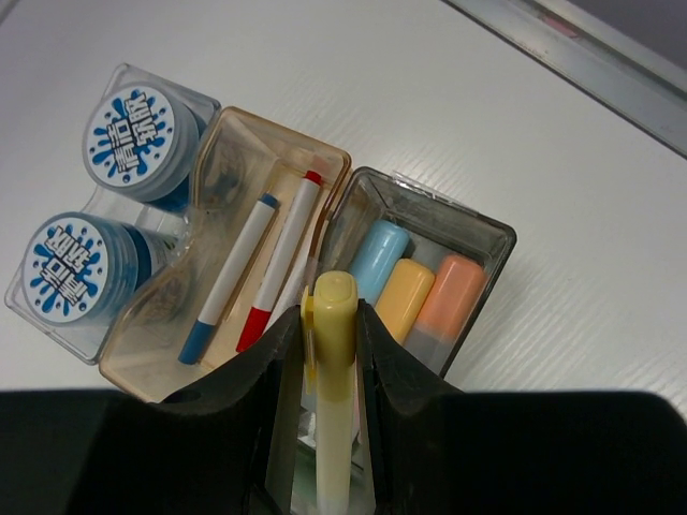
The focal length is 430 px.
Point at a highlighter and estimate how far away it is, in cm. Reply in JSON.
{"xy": [406, 290], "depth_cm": 23.0}
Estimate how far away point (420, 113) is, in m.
0.268
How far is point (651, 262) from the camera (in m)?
0.223
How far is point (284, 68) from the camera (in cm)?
30.0
